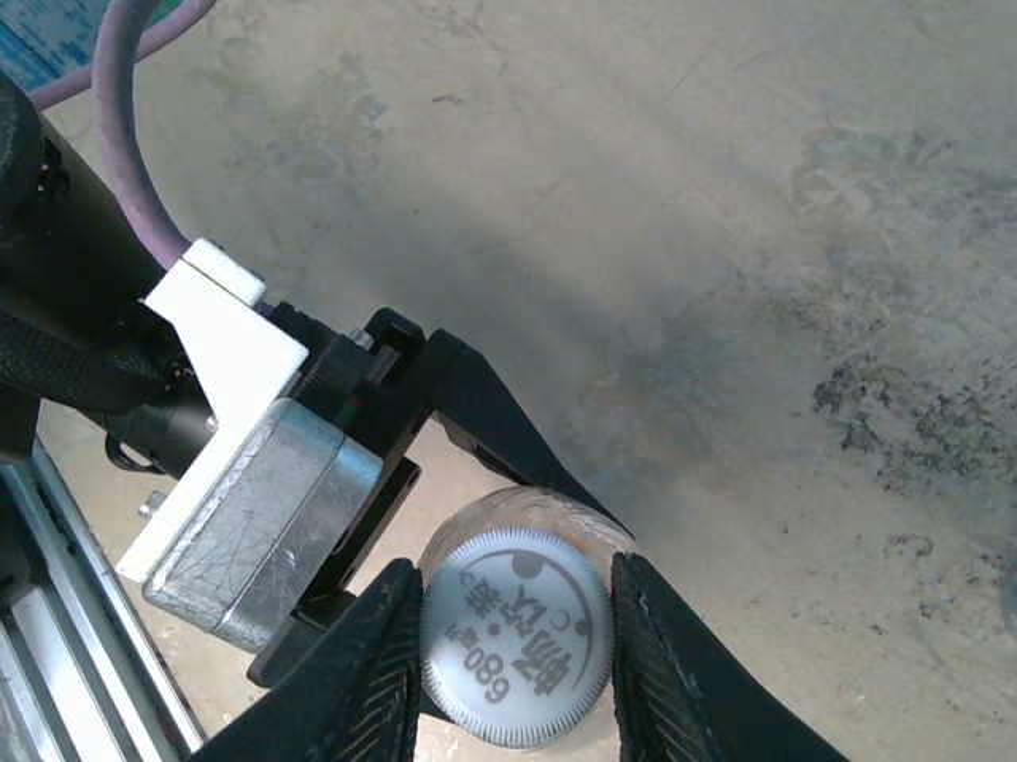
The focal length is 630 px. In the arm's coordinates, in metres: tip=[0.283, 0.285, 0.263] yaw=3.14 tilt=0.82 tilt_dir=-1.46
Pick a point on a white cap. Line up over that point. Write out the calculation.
White cap: at (517, 626)
Where the gripper would land: (518, 589)
Offset right in the image: about 0.001 m
Offset up in the image: about -0.005 m
Image right, in the arm's axes = (cos(yaw), sin(yaw)) = (cos(3.14), sin(3.14)) = (-1.000, 0.002)
Image up, in the arm's axes = (-sin(yaw), cos(yaw)) = (-0.002, -1.000)
Move = offset right * image right + offset up * image up = 0.001 * (-1.000, 0.002) + (-0.005) * (-0.002, -1.000) = (-0.001, 0.005) m
Target = tip + move = (0.283, 0.285) + (-0.001, 0.005) = (0.282, 0.290) m
Distance to move = sqrt((-0.001)^2 + 0.005^2) = 0.005 m
Lined up to begin with (within 0.02 m)? 0.005 < 0.02, so yes
